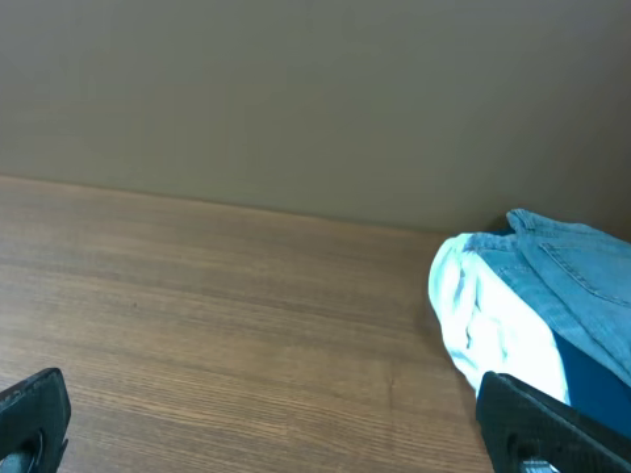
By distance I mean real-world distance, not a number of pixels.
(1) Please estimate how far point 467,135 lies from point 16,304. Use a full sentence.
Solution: The direct distance between point 467,135 and point 16,304 works out to 545 millimetres.
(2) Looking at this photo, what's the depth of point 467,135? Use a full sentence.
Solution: Judging by eye, point 467,135 is 563 millimetres from the camera.
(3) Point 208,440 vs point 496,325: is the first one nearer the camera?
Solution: yes
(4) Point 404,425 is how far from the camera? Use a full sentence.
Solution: From where the picture was taken, point 404,425 is about 321 millimetres away.
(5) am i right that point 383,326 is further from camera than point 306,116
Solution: no
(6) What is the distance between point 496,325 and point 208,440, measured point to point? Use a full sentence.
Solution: The 3D distance between point 496,325 and point 208,440 comes to 279 millimetres.
